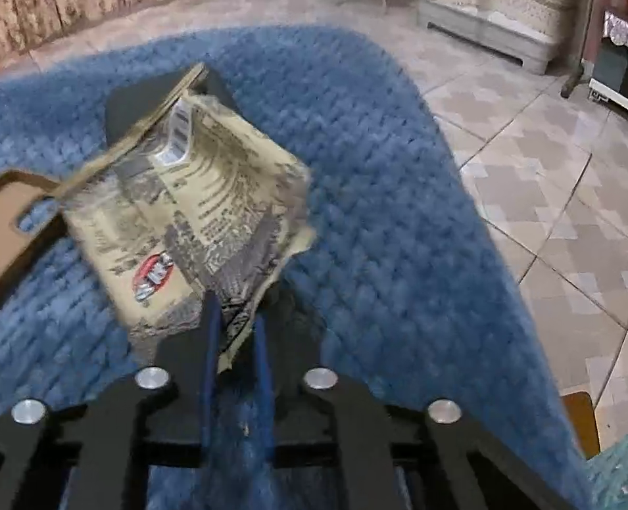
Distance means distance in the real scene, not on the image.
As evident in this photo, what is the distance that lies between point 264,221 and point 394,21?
2.076 metres

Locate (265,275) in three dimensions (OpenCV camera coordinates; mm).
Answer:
(-15, 6, 124)

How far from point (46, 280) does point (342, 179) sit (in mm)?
149

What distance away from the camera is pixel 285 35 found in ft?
0.978

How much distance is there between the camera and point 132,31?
171.6 centimetres

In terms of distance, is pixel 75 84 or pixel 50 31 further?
pixel 50 31

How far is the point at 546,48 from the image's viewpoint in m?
1.386

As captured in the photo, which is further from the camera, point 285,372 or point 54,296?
point 54,296

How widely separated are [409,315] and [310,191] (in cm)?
7.6

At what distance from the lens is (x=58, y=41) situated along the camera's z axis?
66.14 inches

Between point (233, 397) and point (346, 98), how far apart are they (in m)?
0.193

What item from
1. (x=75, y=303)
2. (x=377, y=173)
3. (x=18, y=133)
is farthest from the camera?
(x=18, y=133)

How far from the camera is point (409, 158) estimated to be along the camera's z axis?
0.706 feet

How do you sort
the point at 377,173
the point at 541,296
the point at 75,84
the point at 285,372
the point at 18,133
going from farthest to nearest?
the point at 541,296 > the point at 75,84 > the point at 18,133 > the point at 377,173 > the point at 285,372

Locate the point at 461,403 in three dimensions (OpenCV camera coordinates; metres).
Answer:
(0.054, 0.054, 0.131)

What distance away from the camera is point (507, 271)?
0.180 meters

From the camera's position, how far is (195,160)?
0.156 meters

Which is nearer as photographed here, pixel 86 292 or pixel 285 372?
pixel 285 372

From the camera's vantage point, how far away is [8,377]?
4.75 inches

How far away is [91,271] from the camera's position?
158mm

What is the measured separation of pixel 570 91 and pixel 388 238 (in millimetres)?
1757

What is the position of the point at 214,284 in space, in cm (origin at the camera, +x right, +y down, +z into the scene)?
(-3.3, 1.0, 13.3)

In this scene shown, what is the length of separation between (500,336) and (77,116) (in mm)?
283
